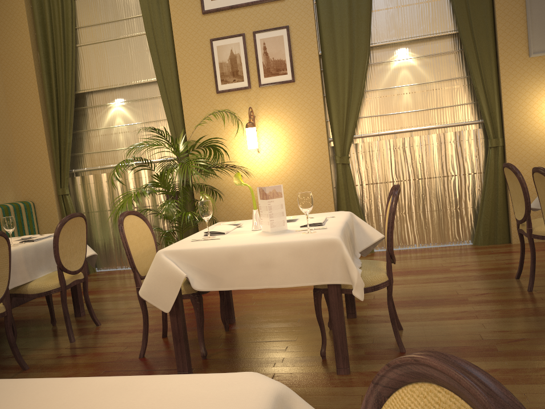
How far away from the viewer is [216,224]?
3539mm

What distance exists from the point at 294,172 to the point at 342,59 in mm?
1342

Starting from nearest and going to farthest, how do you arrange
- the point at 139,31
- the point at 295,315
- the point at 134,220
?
1. the point at 134,220
2. the point at 295,315
3. the point at 139,31

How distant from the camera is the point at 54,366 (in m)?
3.33

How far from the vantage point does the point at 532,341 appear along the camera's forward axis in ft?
9.38

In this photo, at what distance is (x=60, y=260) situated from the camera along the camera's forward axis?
12.3ft

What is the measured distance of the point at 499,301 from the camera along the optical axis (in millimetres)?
3597

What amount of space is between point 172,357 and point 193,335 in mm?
397

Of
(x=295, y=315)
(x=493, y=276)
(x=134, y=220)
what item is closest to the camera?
(x=134, y=220)

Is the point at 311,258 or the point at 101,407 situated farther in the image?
the point at 311,258

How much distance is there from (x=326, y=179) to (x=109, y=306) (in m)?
2.66

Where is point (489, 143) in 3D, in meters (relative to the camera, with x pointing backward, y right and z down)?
(-5.37, 2.30, -0.65)

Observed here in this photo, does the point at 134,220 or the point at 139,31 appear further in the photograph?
the point at 139,31

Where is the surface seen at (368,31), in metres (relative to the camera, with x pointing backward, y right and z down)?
(-5.47, 1.03, -1.87)

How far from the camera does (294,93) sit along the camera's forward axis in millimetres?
5685

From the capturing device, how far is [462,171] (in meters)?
5.59

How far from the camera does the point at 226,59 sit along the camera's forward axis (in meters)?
5.79

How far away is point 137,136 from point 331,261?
14.4 feet

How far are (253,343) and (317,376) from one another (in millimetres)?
718

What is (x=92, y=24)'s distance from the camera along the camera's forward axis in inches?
245

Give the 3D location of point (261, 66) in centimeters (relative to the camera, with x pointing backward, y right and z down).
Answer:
(-572, -12, -156)

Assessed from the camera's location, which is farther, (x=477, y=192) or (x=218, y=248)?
(x=477, y=192)

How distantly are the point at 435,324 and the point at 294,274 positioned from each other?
1225 millimetres
